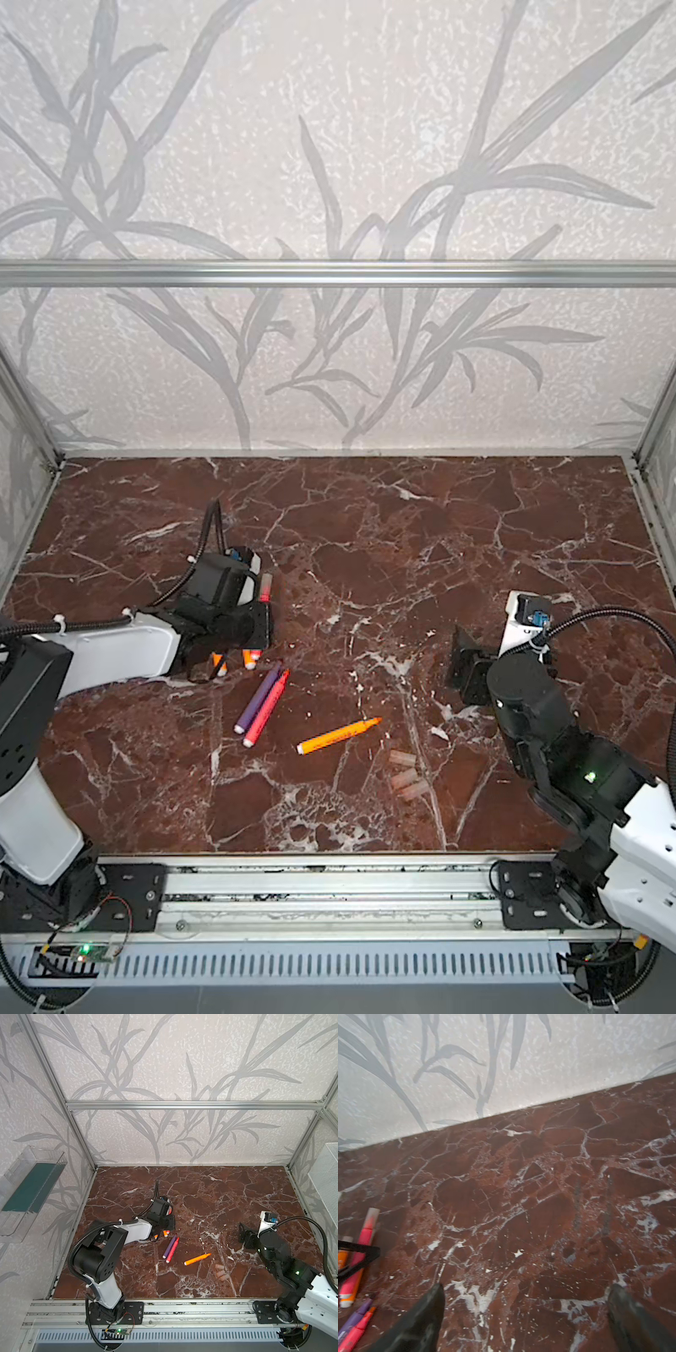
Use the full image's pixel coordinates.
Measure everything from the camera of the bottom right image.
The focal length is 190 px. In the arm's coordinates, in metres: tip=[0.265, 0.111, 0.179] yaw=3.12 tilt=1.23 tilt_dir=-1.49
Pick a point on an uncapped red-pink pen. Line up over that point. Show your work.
Uncapped red-pink pen: pixel (359, 1325)
Going straight down, the gripper lands at: (564, 1336)
Gap right in the picture: about -0.284 m
Gap up in the picture: about 0.021 m
Picture right, in the arm's axes = (cos(yaw), sin(yaw)) = (cos(3.12), sin(3.12)) = (-1.000, 0.022)
Picture up, in the arm's axes = (-sin(yaw), cos(yaw)) = (-0.022, -1.000)
Move = gap right * picture right + gap up * picture up = -0.284 * (-1.000, 0.022) + 0.021 * (-0.022, -1.000) = (0.284, -0.027) m
Target = tip + move = (0.265, 0.111) + (0.284, -0.027) = (0.549, 0.084) m
Distance to move = sqrt(0.284^2 + (-0.027)^2) = 0.285 m
Lined up already (within 0.02 m)? 0.285 >= 0.02, so no
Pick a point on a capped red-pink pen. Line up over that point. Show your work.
Capped red-pink pen: pixel (362, 1246)
Going straight down, the gripper lands at: (564, 1336)
Gap right in the picture: about -0.303 m
Gap up in the picture: about 0.117 m
Picture right, in the arm's axes = (cos(yaw), sin(yaw)) = (cos(3.12), sin(3.12)) = (-1.000, 0.022)
Picture up, in the arm's axes = (-sin(yaw), cos(yaw)) = (-0.022, -1.000)
Move = gap right * picture right + gap up * picture up = -0.303 * (-1.000, 0.022) + 0.117 * (-0.022, -1.000) = (0.300, -0.124) m
Target = tip + move = (0.265, 0.111) + (0.300, -0.124) = (0.565, -0.013) m
Distance to move = sqrt(0.300^2 + (-0.124)^2) = 0.325 m
Lined up already (within 0.02 m)? 0.325 >= 0.02, so no
